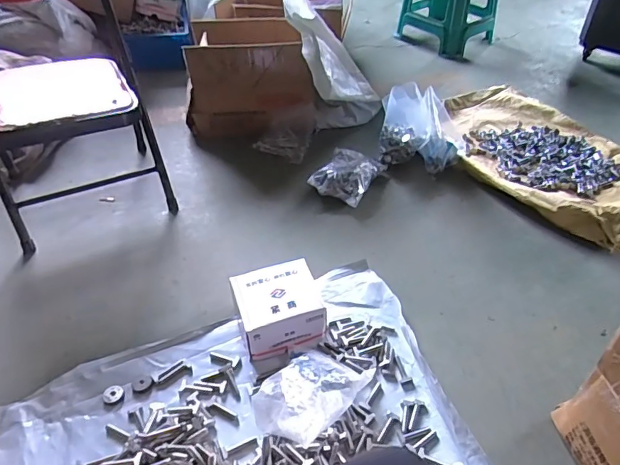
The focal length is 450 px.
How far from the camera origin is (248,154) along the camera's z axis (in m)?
1.320

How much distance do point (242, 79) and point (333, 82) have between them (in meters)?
0.260

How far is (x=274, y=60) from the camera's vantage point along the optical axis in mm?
1248

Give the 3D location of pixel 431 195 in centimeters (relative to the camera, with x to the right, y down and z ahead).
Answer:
(31.9, -9.6, 115.8)

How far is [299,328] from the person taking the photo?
31.47 inches

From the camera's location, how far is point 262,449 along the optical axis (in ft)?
2.261

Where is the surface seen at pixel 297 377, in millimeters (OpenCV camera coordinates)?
(-17, 212, 665)

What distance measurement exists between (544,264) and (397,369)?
44.0cm

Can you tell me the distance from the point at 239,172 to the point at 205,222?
0.220 metres

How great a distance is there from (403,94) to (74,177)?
0.894 m

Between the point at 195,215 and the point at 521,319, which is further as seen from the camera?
the point at 195,215

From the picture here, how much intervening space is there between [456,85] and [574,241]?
0.796m

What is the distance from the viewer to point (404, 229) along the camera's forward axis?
1.068 meters

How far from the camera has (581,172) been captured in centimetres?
119.7

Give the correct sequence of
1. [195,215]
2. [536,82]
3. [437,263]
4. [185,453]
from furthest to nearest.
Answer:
[536,82] → [195,215] → [437,263] → [185,453]

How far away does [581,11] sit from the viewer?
2153 mm

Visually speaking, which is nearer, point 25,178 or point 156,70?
point 25,178

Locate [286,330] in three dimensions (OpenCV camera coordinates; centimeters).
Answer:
(-3.9, 16.9, 79.2)

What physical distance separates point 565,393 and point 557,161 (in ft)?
2.440

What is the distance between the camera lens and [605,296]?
917mm

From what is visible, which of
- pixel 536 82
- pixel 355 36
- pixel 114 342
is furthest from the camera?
pixel 355 36

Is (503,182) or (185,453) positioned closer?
(185,453)

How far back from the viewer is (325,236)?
3.528 ft
